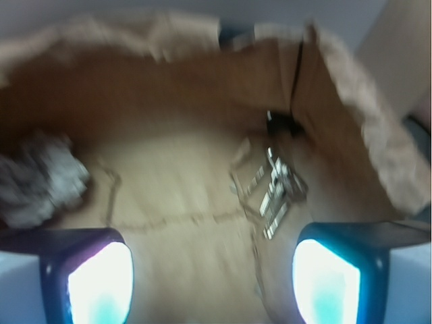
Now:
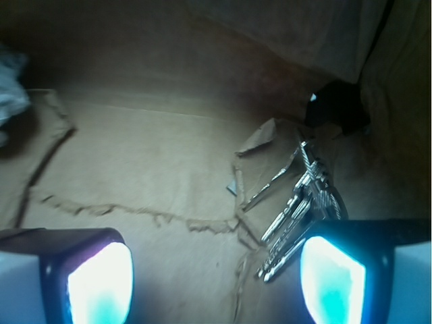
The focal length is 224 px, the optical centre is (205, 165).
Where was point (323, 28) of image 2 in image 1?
[264, 87]
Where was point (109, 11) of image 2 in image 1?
[123, 93]
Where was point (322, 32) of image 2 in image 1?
[264, 88]
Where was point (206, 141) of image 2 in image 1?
[208, 161]
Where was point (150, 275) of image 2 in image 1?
[201, 252]
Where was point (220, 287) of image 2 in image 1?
[244, 248]
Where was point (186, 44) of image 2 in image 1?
[178, 101]
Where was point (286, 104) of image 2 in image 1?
[252, 123]
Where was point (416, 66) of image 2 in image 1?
[317, 100]
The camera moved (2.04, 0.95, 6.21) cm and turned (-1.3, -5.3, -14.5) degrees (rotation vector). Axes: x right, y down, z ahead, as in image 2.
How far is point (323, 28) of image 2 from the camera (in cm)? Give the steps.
Match in image 1: (264, 87)
Lens distortion: too large to triangulate
Depth by eye ≈ 8.0 cm
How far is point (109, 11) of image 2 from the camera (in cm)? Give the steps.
Match in image 1: (123, 93)
Lens distortion: too large to triangulate
Depth by eye ≈ 11.2 cm
